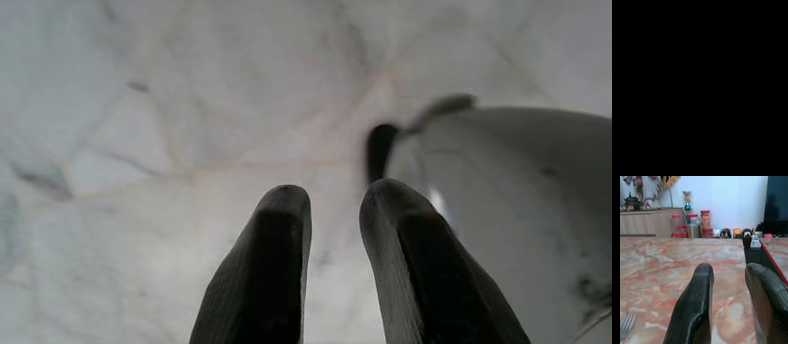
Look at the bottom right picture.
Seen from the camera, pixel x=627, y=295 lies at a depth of three hundred fifty-three millimetres.
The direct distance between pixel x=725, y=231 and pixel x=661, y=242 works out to eight hundred ten millimetres.
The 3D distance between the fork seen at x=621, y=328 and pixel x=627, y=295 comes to one hundred seven millimetres.
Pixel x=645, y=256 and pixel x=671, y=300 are three hundred fifty-two millimetres apart.
